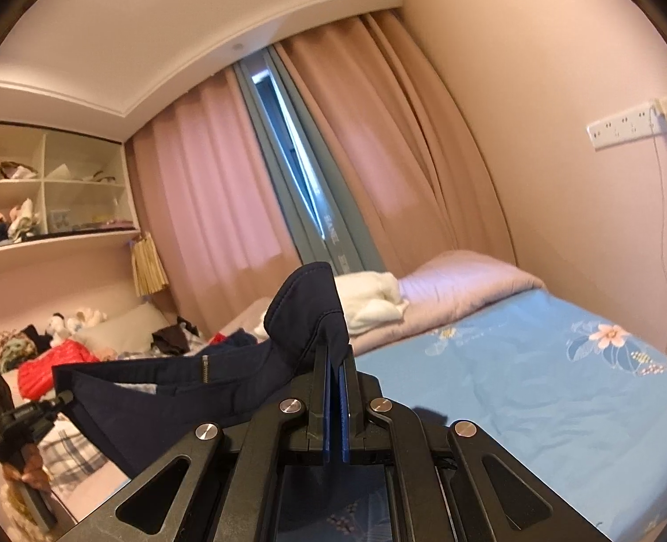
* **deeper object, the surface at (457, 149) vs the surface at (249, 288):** the surface at (249, 288)
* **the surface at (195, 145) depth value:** 1.60 meters
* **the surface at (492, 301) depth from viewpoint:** 0.81 meters
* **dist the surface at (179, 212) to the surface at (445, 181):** 1.74 meters
